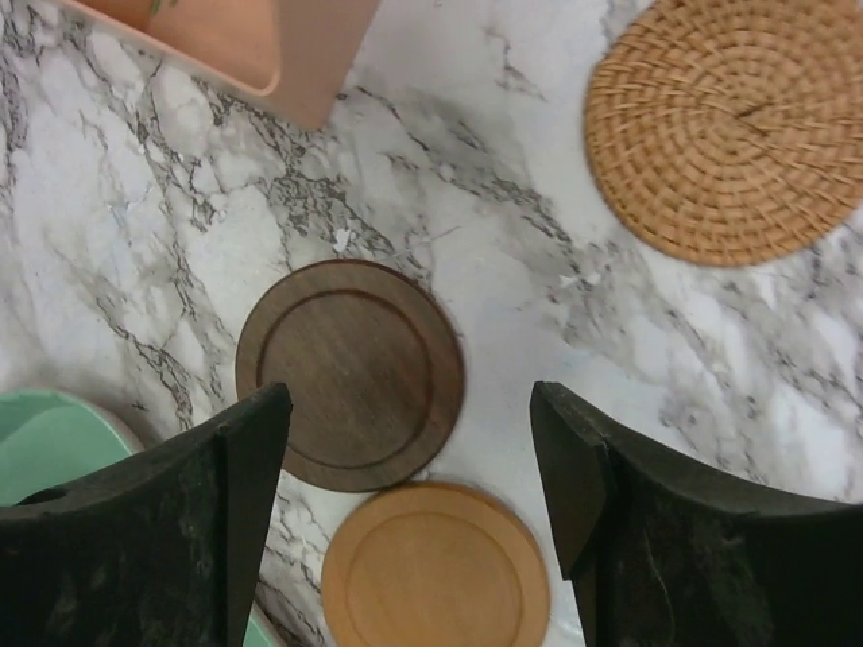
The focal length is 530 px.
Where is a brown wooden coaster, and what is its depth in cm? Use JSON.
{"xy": [364, 349], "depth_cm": 20.3}
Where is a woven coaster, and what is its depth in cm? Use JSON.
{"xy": [723, 120], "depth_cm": 17.7}
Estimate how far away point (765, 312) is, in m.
0.185
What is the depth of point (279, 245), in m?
0.208
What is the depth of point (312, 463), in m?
0.208
